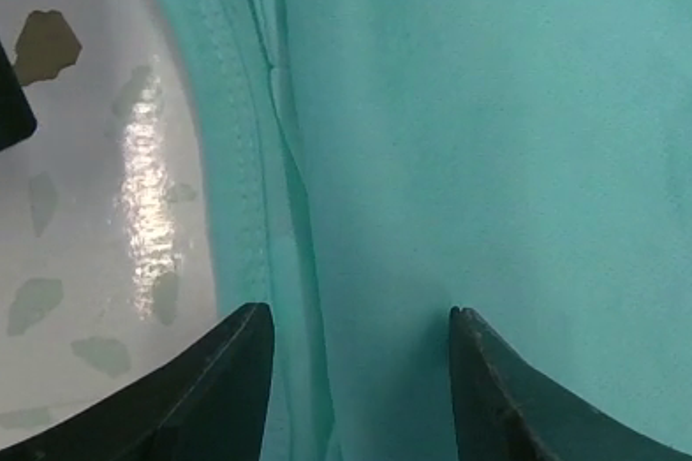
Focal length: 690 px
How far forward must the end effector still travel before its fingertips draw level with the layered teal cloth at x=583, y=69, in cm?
6.4

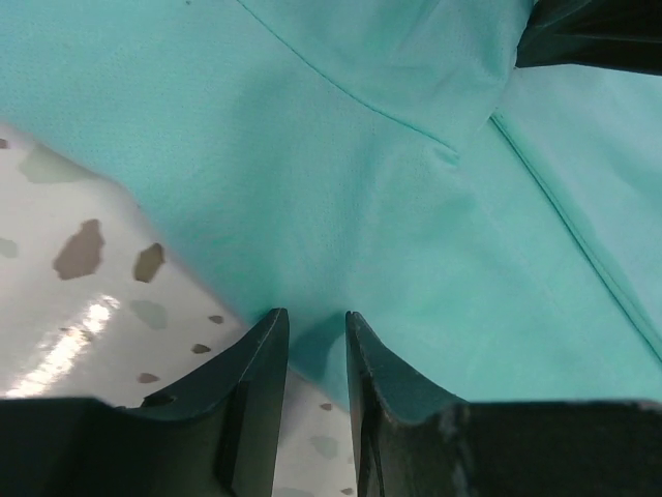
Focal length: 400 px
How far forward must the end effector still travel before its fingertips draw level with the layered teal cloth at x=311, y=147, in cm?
4.9

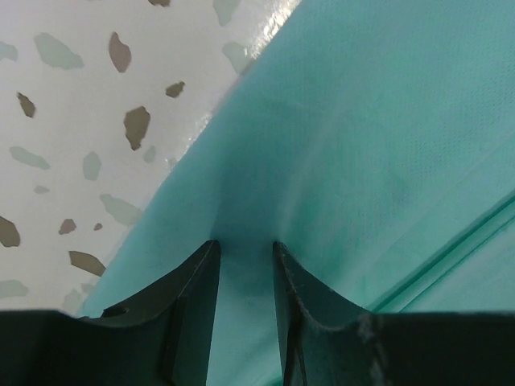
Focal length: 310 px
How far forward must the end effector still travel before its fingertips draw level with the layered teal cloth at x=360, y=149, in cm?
2.4

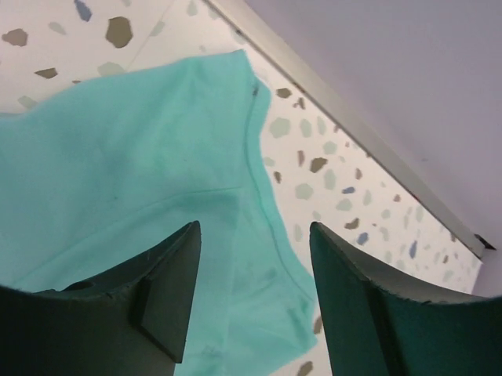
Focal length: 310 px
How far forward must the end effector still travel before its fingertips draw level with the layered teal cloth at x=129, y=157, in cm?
5.9

